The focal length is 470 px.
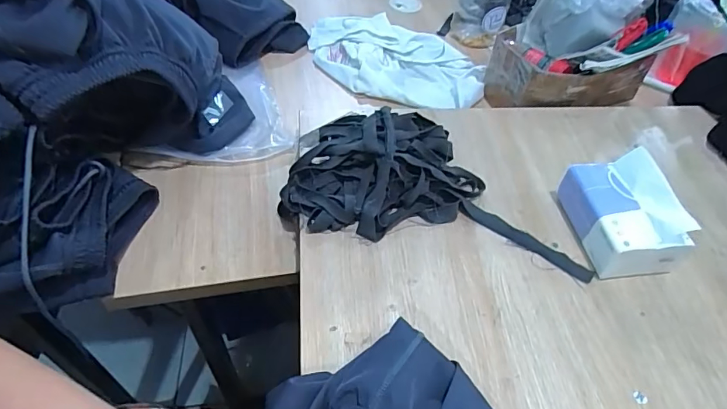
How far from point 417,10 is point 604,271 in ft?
2.12

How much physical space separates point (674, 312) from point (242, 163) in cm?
52.5

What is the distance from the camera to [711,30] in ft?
2.40

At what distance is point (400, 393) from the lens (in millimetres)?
355

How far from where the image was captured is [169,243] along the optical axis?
54.3 centimetres

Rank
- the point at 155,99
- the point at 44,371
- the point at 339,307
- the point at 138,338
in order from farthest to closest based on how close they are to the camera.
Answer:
the point at 138,338 → the point at 155,99 → the point at 339,307 → the point at 44,371

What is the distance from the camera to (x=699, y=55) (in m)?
0.76

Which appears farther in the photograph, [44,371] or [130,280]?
[130,280]

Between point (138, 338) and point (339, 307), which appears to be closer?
point (339, 307)

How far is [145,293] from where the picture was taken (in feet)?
1.63

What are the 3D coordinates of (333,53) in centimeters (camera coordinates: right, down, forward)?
(-5.0, -25.3, 78.0)

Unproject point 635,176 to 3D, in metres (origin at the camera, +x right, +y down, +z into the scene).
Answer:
(0.291, -0.030, 0.499)

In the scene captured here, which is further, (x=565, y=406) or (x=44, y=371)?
(x=565, y=406)

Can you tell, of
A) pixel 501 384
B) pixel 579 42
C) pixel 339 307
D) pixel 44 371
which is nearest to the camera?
pixel 44 371

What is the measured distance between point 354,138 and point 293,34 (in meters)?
0.35

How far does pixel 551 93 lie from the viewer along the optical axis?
667 mm

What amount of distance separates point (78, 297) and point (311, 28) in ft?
1.84

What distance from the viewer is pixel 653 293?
19.21 inches

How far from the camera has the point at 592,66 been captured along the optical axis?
0.64 meters

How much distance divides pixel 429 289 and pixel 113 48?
1.334 ft

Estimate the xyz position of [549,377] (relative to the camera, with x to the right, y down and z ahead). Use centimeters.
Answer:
(16.9, 15.7, 42.5)

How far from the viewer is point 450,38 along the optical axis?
0.86 metres

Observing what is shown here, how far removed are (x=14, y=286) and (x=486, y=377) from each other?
0.45 metres
